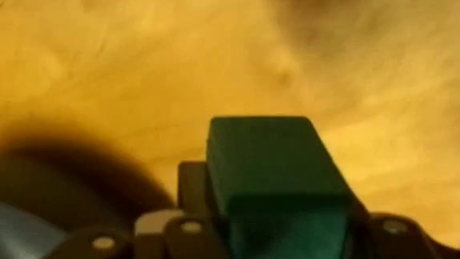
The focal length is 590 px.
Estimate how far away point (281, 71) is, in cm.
26.8
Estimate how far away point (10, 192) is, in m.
0.293
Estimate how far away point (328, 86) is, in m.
0.265
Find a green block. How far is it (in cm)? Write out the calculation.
Pixel: (284, 196)
Edges: (225, 219), (348, 219)
Span in the image = 348 - 225 = 123 px
Actual span ≈ 2.8 cm
Depth = focal length · actual span / span in the image = 590 · 2.8 / 123 = 13.4 cm
